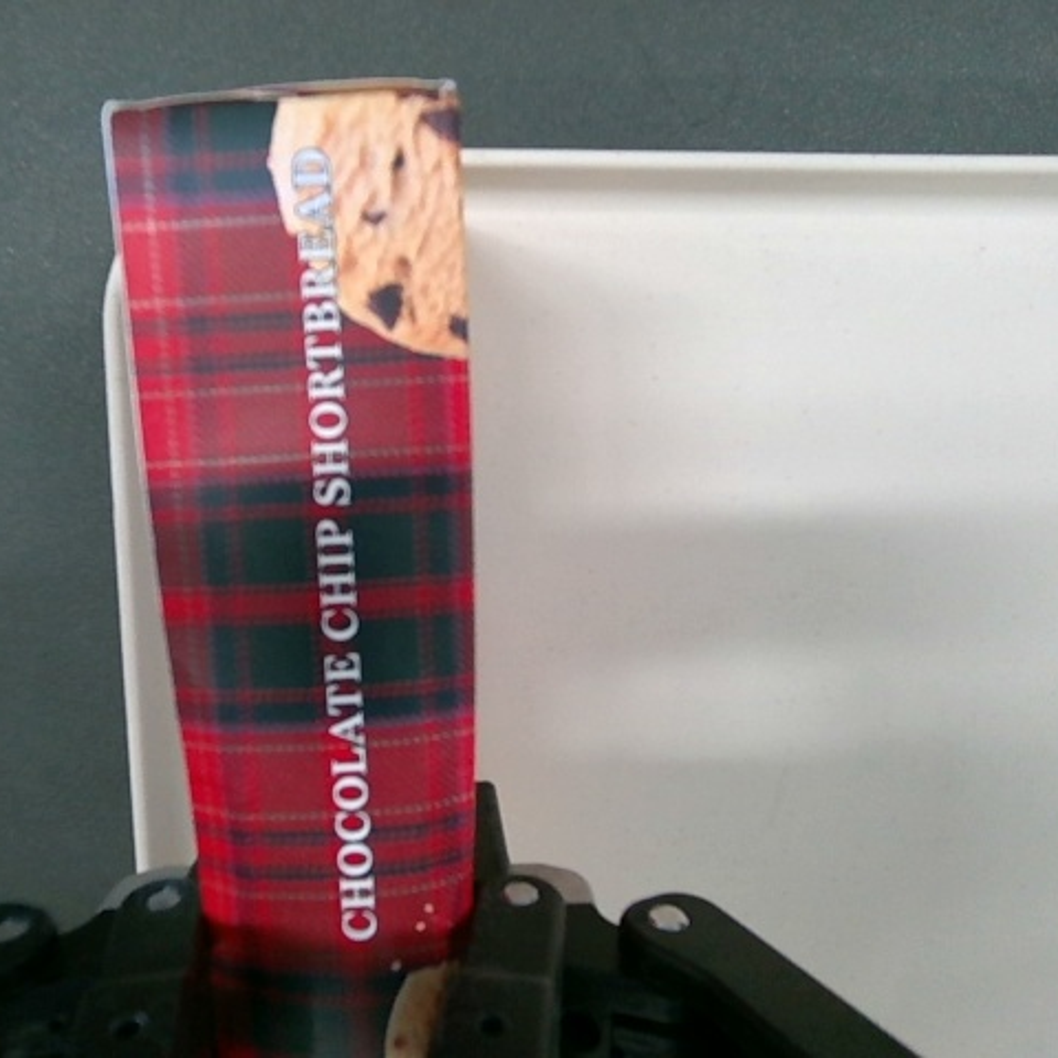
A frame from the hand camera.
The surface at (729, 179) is zero centimetres above the table.
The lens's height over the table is nineteen centimetres.
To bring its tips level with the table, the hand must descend four centimetres.
